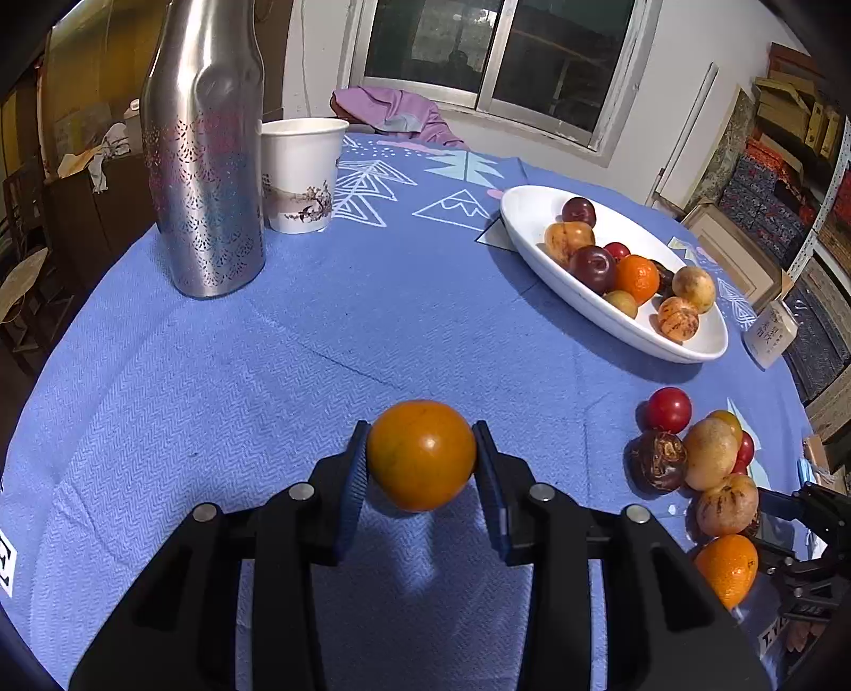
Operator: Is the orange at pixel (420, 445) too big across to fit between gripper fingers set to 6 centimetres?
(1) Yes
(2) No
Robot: (2)
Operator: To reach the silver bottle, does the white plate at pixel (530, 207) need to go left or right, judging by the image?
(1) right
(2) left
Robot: (2)
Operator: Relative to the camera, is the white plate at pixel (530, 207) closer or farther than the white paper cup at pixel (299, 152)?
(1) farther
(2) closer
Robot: (1)
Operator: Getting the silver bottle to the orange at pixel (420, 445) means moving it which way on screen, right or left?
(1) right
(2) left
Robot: (1)
